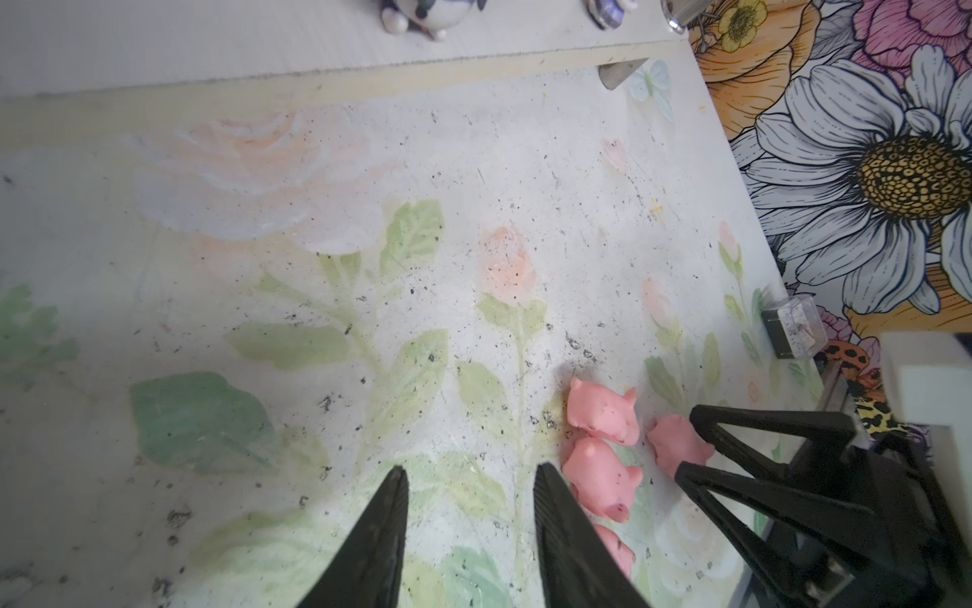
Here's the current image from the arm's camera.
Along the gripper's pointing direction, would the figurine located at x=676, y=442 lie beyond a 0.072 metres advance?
Yes
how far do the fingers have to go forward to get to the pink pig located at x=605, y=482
~0.061 metres
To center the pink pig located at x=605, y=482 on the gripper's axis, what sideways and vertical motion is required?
Right: 0.074 metres; down: 0.083 metres
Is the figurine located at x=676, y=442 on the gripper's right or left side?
Right
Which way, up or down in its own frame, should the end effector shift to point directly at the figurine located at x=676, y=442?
Down
